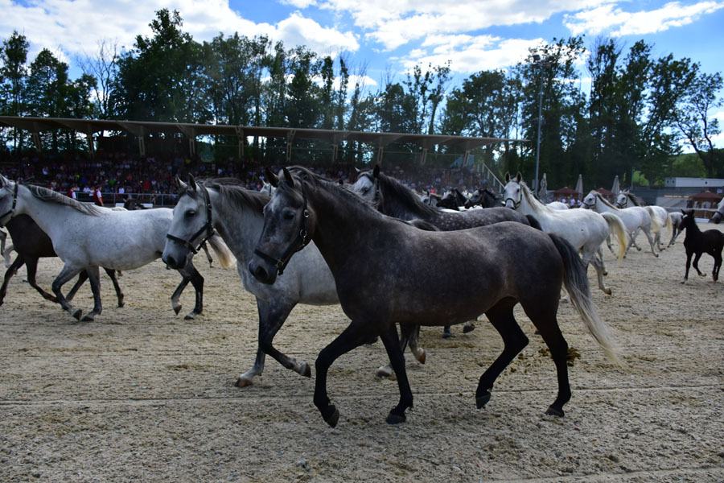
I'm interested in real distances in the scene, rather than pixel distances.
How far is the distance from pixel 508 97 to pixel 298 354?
52349 millimetres

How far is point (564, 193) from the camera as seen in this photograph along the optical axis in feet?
119

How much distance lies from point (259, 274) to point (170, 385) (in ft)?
6.18

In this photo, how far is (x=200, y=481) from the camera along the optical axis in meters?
2.61

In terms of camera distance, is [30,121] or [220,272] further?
[30,121]

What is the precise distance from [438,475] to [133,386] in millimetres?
2802

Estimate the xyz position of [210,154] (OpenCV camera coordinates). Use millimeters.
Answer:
(-11024, -6345, 33094)

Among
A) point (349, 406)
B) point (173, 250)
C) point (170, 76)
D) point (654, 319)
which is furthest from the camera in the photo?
point (170, 76)

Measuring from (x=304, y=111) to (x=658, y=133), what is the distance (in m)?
37.7

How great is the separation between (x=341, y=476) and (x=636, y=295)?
7569mm

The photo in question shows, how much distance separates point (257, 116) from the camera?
42625 mm

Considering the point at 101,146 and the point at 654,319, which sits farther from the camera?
the point at 101,146

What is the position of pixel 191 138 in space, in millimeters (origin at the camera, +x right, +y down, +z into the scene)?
(-11700, -7075, 31156)

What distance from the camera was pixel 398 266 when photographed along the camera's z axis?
10.3ft

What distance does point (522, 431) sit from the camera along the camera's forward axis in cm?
326

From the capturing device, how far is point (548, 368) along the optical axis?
4551mm

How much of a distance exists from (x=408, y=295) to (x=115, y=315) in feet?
17.2

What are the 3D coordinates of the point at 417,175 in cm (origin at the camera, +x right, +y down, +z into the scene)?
(414, -498, 3419)

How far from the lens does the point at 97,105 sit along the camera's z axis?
39.7 m

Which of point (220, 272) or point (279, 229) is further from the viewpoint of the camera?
point (220, 272)

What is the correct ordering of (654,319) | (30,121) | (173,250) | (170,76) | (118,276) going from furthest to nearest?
1. (170,76)
2. (30,121)
3. (118,276)
4. (654,319)
5. (173,250)

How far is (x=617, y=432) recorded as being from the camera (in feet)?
10.6

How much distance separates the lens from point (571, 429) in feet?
10.8
